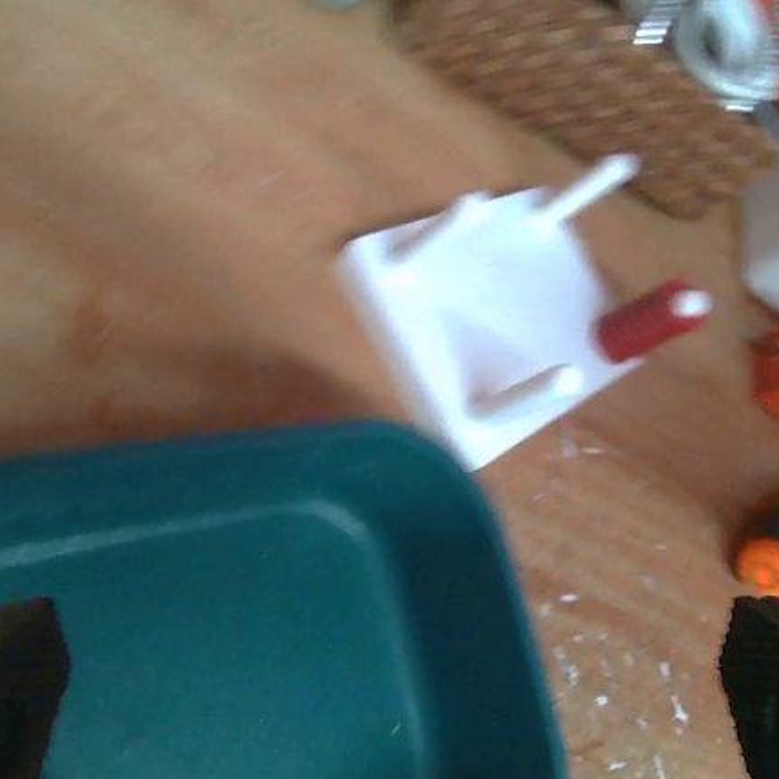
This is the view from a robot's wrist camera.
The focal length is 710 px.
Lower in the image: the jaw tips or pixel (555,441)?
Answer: The jaw tips
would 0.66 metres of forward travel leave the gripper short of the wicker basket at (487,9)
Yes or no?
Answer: No
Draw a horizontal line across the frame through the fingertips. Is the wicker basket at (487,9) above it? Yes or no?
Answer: Yes
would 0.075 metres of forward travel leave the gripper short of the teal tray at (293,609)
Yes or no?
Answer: Yes
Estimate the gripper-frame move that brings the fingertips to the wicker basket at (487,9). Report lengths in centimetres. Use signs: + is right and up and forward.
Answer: +4.9, +9.1, +35.9
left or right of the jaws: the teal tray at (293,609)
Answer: left
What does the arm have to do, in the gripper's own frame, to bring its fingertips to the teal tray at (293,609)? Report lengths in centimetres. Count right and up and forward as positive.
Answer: -3.8, -11.9, +13.2
